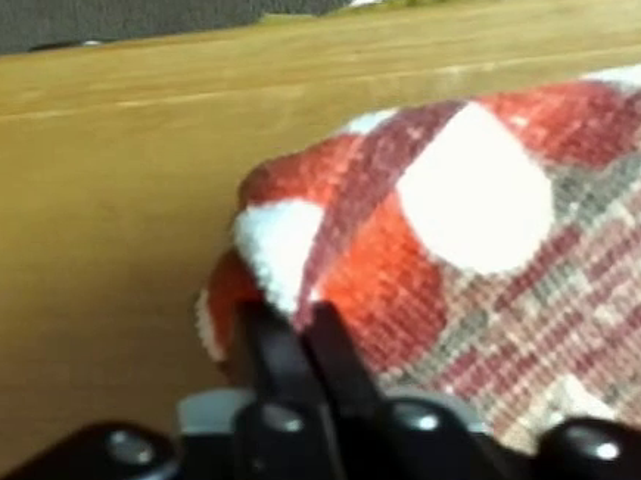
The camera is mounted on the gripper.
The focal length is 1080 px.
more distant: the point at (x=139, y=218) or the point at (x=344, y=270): The point at (x=139, y=218).
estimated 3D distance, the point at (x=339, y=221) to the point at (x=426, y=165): 18 millimeters.
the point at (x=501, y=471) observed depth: 123 millimeters.
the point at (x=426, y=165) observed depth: 179 millimeters.
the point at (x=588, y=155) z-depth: 187 millimeters.
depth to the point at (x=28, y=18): 967 millimeters.
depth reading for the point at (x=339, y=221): 171 millimeters.
